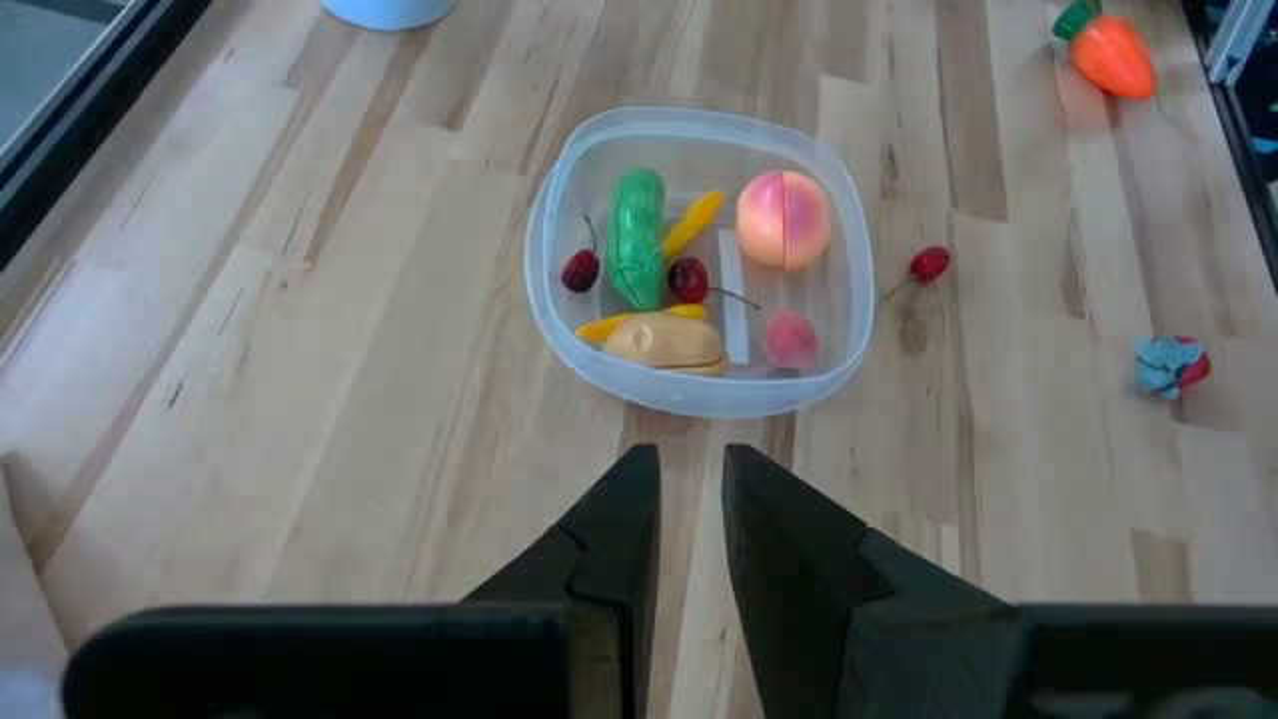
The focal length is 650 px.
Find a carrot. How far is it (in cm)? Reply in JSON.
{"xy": [1107, 48], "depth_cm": 47.8}
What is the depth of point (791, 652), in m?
0.07
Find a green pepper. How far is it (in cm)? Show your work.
Position in the image: (636, 260)
Endpoints: (608, 240), (659, 240)
Span in the image = 659 - 608 = 51 px
Actual span ≈ 2.7 cm
Depth = focal length × actual span / span in the image = 650 × 2.7 / 51 = 34.4 cm
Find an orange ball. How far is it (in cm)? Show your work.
Position in the image: (783, 202)
Endpoints: (783, 172), (783, 268)
Span in the image = 268 - 172 = 96 px
Actual span ≈ 5.0 cm
Depth = focal length × actual span / span in the image = 650 × 5.0 / 96 = 33.9 cm
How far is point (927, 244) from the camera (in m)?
0.40
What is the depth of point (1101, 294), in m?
0.40
